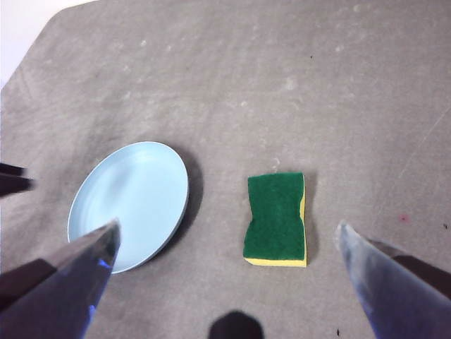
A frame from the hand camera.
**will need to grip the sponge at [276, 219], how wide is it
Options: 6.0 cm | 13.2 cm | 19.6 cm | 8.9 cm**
6.0 cm

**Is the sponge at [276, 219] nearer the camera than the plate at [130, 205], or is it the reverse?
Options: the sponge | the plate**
the sponge

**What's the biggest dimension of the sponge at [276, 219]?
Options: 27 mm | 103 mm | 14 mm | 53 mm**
103 mm

